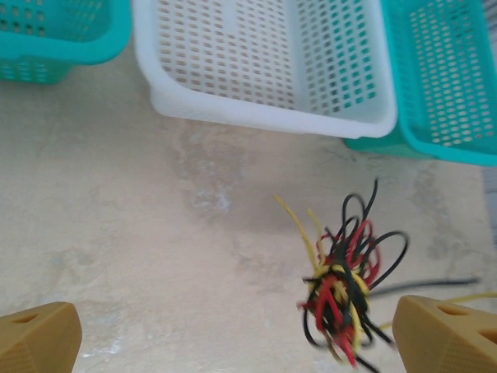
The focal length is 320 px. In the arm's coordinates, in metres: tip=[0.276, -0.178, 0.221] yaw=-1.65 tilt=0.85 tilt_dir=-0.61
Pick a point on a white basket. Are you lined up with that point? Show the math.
White basket: pixel (296, 66)
Where the gripper would land if lowered vertically: (108, 289)
Gap right in the image ≈ 0.198 m
Gap up in the image ≈ 0.275 m
Image right, in the arm's axes = (cos(yaw), sin(yaw)) = (cos(-1.65), sin(-1.65)) = (-0.079, -0.997)
Image up, in the arm's axes = (-sin(yaw), cos(yaw)) = (0.997, -0.079)
Move = gap right × image right + gap up × image up = 0.198 × (-0.079, -0.997) + 0.275 × (0.997, -0.079) = (0.259, -0.219) m
Target = tip + move = (0.276, -0.178) + (0.259, -0.219) = (0.535, -0.397) m
Distance to move = √(0.259² + (-0.219)²) = 0.339 m
Lined up (within 0.02 m)? 0.339 ≥ 0.02, so no
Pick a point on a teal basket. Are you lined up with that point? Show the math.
Teal basket: pixel (24, 40)
Where the gripper would land if lowered vertically: (108, 289)
Gap right in the image ≈ -0.076 m
Gap up in the image ≈ 0.132 m
Image right, in the arm's axes = (cos(yaw), sin(yaw)) = (cos(-1.65), sin(-1.65)) = (-0.079, -0.997)
Image up, in the arm's axes = (-sin(yaw), cos(yaw)) = (0.997, -0.079)
Move = gap right × image right + gap up × image up = -0.076 × (-0.079, -0.997) + 0.132 × (0.997, -0.079) = (0.138, 0.065) m
Target = tip + move = (0.276, -0.178) + (0.138, 0.065) = (0.414, -0.113) m
Distance to move = √(0.138² + 0.065²) = 0.153 m
Lined up (within 0.02 m)? 0.153 ≥ 0.02, so no
